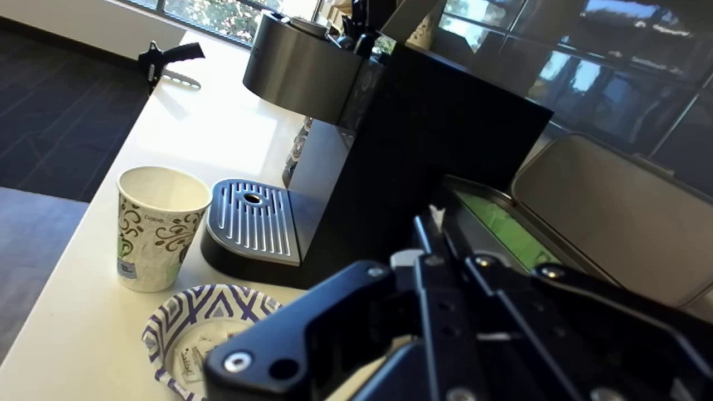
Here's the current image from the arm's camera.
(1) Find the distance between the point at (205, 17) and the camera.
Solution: Looks like 3476 mm.
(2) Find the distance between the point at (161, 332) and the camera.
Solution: Looks like 367 mm.
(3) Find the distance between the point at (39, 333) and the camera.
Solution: Looks like 352 mm.
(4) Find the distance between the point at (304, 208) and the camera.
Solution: Looks like 563 mm.
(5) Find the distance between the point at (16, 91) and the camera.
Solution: Looks like 2339 mm.
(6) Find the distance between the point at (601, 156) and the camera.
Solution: Looks like 488 mm.
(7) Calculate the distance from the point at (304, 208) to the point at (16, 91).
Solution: Just about 2669 mm.
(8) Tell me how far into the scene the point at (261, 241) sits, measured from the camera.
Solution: The camera is 526 mm from the point at (261, 241).
